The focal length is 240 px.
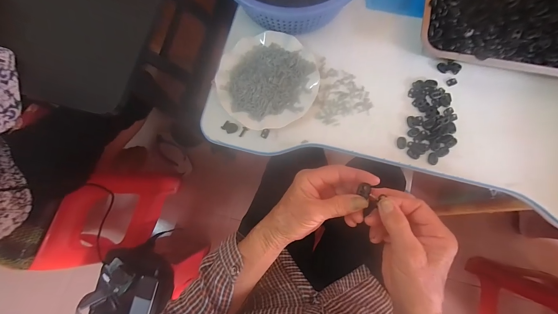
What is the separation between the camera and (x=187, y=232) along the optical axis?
3.689 ft

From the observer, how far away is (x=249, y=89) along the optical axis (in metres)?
0.434

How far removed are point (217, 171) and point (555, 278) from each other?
52.85 inches

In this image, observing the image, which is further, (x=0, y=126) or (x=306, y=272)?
(x=306, y=272)

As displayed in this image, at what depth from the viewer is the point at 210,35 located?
2.189 ft

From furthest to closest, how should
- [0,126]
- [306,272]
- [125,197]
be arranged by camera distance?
[125,197] → [306,272] → [0,126]

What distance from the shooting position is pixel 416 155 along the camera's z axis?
0.431 m

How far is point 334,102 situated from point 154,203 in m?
0.803

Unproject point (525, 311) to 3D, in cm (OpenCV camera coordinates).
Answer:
(101.4, 63.6, 100.1)

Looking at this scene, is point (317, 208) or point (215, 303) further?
point (215, 303)

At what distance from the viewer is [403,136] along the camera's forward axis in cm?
44.0

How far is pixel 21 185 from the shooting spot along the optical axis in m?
0.508

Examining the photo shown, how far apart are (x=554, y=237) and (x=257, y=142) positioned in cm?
113.9

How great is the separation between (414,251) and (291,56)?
14.43 inches

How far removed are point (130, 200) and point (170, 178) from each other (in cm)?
19.5

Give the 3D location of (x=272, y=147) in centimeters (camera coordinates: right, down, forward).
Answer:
(-1.2, -1.8, 44.9)

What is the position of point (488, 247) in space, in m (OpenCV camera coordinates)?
(0.910, 0.394, 1.059)

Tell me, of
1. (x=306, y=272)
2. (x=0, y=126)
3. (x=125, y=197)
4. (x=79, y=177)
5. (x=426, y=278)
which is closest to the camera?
(x=426, y=278)

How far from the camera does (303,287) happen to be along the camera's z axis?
15.34 inches

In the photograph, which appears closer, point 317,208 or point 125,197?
point 317,208

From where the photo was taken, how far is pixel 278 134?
0.454 m

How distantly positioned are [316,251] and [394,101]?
0.396m

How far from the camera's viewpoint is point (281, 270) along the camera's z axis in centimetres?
42.8
